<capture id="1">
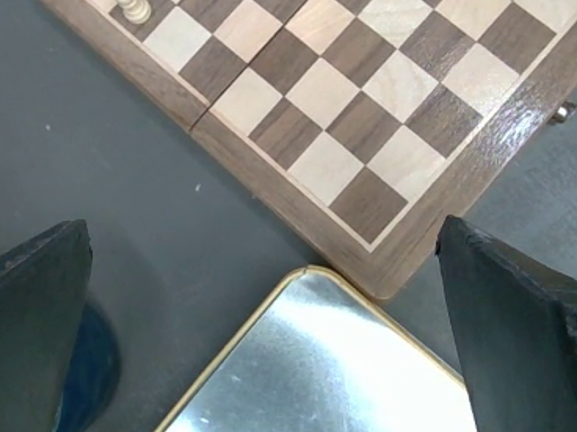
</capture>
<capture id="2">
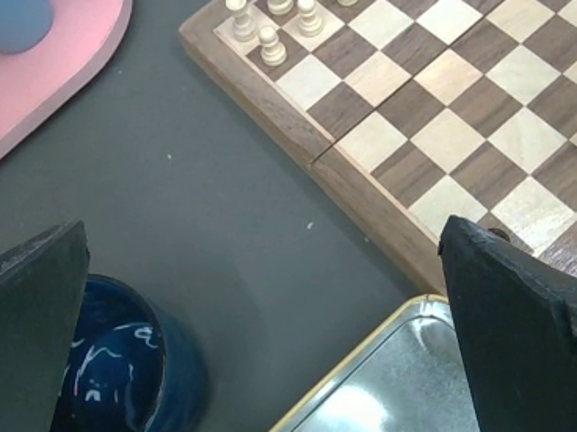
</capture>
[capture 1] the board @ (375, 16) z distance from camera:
0.338 meters
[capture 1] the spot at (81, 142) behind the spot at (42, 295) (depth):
0.256 meters
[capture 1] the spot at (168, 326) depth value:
0.362 meters
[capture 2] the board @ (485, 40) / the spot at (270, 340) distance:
0.219 meters
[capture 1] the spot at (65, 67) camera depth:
0.380 meters
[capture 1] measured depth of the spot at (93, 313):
0.358 meters
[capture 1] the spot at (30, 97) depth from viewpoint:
0.381 meters
